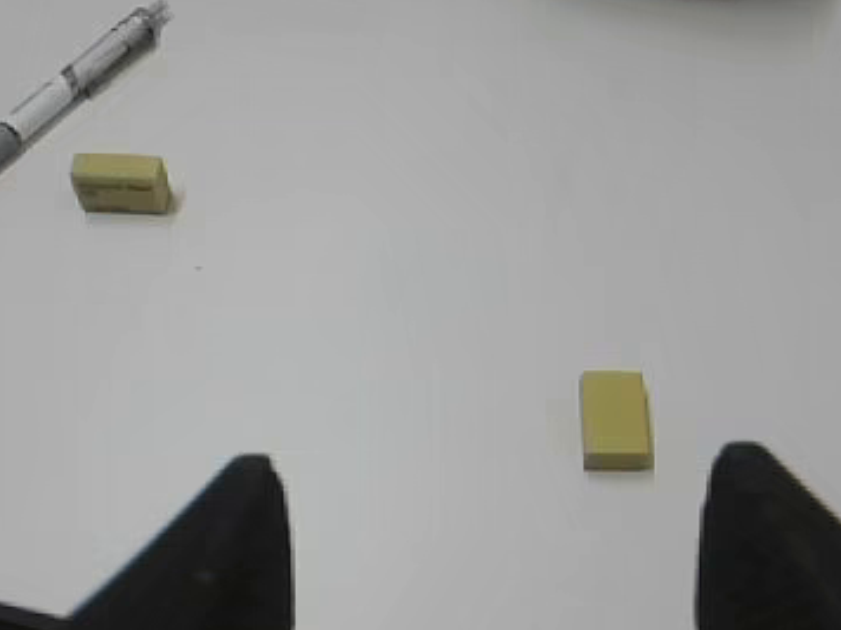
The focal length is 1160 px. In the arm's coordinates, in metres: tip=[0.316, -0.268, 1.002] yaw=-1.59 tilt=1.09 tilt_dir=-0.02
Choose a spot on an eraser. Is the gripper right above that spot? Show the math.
Eraser: at (613, 423)
Where the gripper would land: below the image
Gap right in the image: about 0.041 m
Gap up in the image: about 0.144 m
Image right, in the arm's axes = (cos(yaw), sin(yaw)) = (cos(-1.59), sin(-1.59)) = (-0.019, -1.000)
Image up, in the arm's axes = (-sin(yaw), cos(yaw)) = (1.000, -0.019)
Move = gap right * image right + gap up * image up = 0.041 * (-0.019, -1.000) + 0.144 * (1.000, -0.019) = (0.143, -0.044) m
New position = tip + move = (0.316, -0.268) + (0.143, -0.044) = (0.459, -0.312) m
Length of the move = sqrt(0.143^2 + (-0.044)^2) = 0.150 m
Lined up (within 0.02 m)? 0.150 >= 0.02, so no
